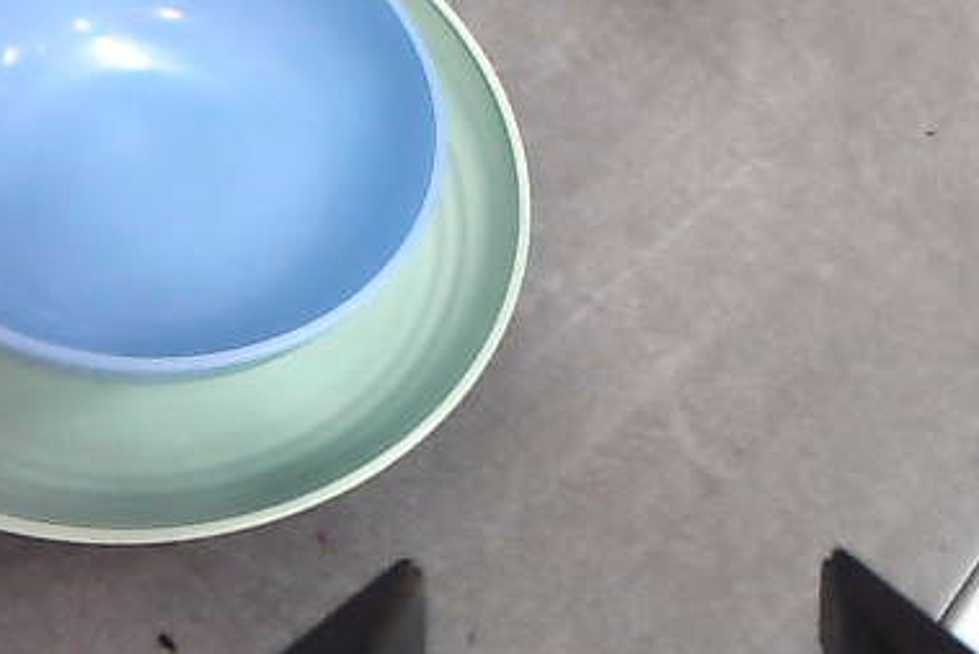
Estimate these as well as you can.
- Work out how far the gripper fingertips are from the bowl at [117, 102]. Give it in cm.
- Approx. 23.2 cm.
